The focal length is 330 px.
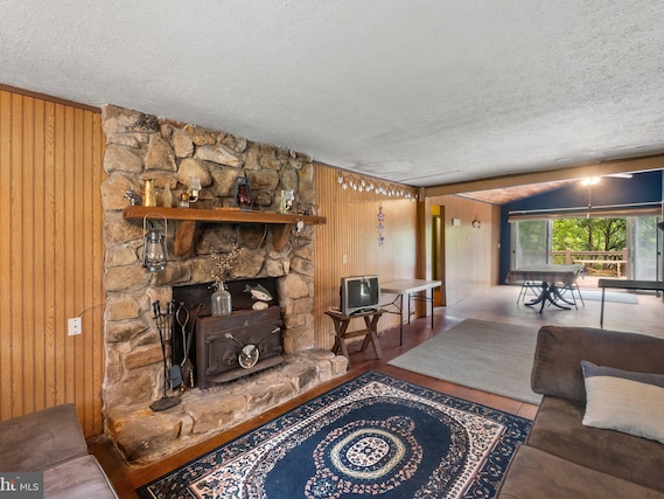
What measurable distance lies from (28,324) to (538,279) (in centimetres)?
677

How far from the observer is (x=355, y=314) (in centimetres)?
370

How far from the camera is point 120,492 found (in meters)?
1.82

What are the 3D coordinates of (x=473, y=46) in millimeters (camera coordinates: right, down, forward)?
(703, -1009, 1635)

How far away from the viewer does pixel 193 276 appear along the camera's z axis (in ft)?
8.96

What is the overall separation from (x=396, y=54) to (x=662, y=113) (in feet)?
7.56

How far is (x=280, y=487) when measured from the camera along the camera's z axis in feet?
5.97

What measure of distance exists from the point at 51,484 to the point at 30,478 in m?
0.11

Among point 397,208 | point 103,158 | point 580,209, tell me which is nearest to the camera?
point 103,158

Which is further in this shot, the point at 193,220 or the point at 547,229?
the point at 547,229

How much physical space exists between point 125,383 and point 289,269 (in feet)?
5.40

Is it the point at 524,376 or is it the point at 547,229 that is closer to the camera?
the point at 524,376

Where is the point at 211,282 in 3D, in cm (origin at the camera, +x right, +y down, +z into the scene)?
(-105, 29, 290)

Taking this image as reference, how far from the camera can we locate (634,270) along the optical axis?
8179 millimetres

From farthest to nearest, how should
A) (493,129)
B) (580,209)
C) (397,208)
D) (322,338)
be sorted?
(580,209)
(397,208)
(322,338)
(493,129)

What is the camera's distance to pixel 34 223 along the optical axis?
2129mm

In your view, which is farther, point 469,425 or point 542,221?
point 542,221

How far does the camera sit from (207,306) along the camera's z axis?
2877mm

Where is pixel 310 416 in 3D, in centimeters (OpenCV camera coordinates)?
(-16, 128, 254)

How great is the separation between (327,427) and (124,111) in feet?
8.85

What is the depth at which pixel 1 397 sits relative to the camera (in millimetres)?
2034

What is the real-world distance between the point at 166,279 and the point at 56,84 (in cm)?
140

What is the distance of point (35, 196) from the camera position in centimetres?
213
